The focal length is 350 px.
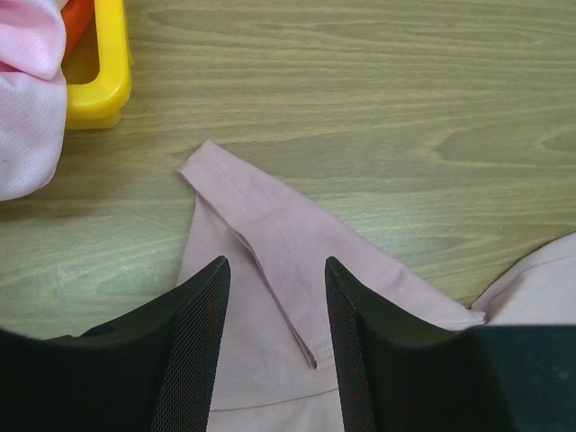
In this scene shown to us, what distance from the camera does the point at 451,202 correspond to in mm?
264

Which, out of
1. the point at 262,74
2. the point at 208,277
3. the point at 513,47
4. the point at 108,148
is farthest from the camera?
the point at 513,47

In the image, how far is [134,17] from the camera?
224 mm

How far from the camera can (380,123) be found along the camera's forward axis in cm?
25.8

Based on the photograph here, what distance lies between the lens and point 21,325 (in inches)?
7.36

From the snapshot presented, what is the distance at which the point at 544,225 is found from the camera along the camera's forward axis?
11.14 inches

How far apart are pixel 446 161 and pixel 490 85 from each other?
84 mm

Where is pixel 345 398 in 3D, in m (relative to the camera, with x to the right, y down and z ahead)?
(0.015, 0.050, 0.099)

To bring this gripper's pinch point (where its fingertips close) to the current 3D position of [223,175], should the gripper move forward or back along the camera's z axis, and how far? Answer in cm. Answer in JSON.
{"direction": "forward", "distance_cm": 6.8}

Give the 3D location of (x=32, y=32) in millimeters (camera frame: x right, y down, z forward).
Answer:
(-98, -72, 133)

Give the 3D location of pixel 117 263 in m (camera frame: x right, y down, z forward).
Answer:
(-0.100, 0.025, 0.202)

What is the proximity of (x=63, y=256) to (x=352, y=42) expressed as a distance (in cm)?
24.0

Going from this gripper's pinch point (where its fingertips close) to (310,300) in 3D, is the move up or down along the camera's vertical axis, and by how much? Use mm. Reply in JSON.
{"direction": "down", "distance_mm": 32}

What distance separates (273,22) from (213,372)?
0.757 feet

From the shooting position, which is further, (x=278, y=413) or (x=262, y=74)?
(x=262, y=74)

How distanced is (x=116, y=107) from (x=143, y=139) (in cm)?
5.5

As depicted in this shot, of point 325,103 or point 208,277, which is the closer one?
point 208,277

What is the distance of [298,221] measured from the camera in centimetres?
22.9

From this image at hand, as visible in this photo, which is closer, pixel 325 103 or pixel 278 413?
pixel 278 413

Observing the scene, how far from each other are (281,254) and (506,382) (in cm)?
19.6

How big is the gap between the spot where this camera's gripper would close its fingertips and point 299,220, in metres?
0.083

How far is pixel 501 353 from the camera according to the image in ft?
0.103

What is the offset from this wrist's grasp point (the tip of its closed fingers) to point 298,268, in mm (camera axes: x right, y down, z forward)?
(11, 12, 77)

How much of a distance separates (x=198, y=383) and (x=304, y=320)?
0.423 feet

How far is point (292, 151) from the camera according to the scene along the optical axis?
0.781ft

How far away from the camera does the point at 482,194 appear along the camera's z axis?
0.893ft

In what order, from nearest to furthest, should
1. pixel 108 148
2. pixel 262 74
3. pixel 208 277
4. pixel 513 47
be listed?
pixel 208 277 → pixel 108 148 → pixel 262 74 → pixel 513 47
